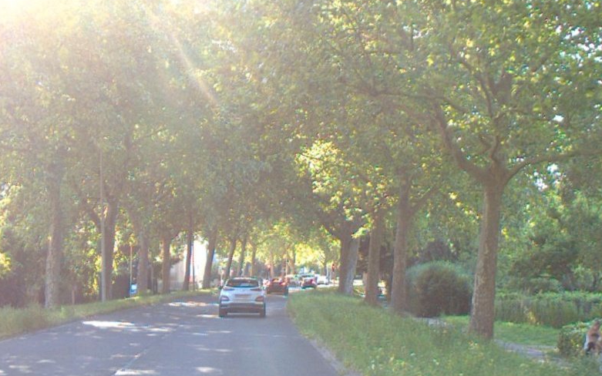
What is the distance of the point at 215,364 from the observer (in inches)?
878

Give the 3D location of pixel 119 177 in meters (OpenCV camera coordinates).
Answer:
(-9.90, -0.55, 67.46)

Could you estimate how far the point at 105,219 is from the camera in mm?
66828

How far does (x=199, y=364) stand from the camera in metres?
22.3

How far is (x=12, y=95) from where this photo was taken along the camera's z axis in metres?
32.3

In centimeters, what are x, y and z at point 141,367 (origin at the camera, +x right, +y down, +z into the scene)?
(-277, 297, 2135)

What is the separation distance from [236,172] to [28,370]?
57944 mm

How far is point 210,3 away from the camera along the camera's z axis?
32890mm

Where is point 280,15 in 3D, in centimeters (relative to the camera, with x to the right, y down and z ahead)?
(-42, -338, 2595)

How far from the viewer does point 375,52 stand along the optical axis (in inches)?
1197

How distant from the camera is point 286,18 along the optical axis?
28781 mm

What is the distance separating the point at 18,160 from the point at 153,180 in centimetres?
2669

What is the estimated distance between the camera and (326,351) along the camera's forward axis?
87.2 feet

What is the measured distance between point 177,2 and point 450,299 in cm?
4631

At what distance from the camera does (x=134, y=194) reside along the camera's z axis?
234 ft
